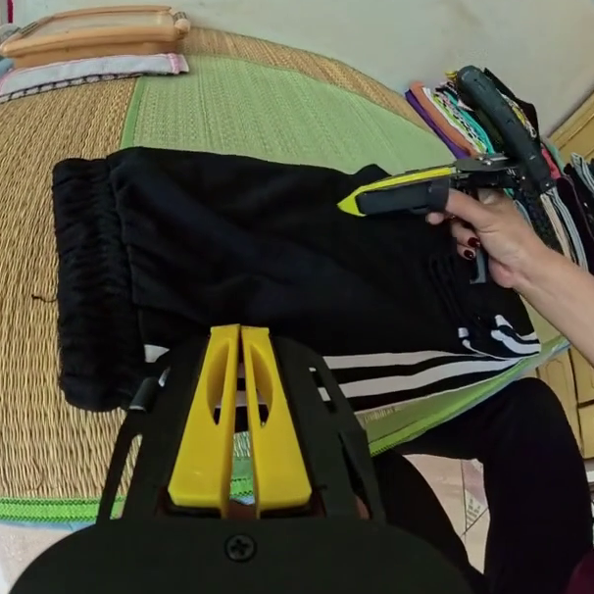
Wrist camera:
the surface at (445, 137) depth from viewpoint	940 millimetres.
the surface at (400, 145) depth from viewpoint	664 millimetres.
the surface at (187, 135) depth from viewpoint	328 millimetres.
the surface at (173, 478) depth from viewpoint	54 millimetres.
the surface at (3, 416) depth from viewpoint	109 millimetres.
the surface at (5, 345) depth from viewpoint	132 millimetres.
